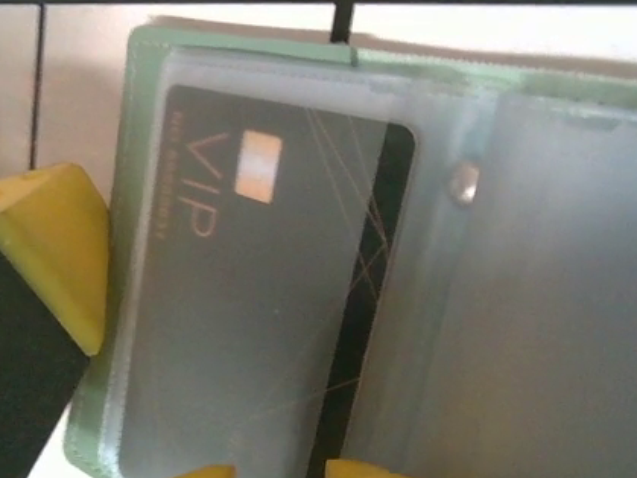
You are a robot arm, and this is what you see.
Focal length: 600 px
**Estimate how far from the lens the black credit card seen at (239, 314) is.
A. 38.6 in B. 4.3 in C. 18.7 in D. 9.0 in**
B. 4.3 in

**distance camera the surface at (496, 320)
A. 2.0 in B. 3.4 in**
B. 3.4 in

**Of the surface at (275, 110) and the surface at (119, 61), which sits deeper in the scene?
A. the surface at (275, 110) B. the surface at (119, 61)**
B. the surface at (119, 61)

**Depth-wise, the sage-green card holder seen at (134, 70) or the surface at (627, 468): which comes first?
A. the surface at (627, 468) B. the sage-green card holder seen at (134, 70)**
A. the surface at (627, 468)

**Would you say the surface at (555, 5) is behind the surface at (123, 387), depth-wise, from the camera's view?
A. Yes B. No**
B. No

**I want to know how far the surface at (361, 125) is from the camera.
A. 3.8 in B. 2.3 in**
A. 3.8 in

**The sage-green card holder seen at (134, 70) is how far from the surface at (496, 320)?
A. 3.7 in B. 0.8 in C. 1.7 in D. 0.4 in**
A. 3.7 in

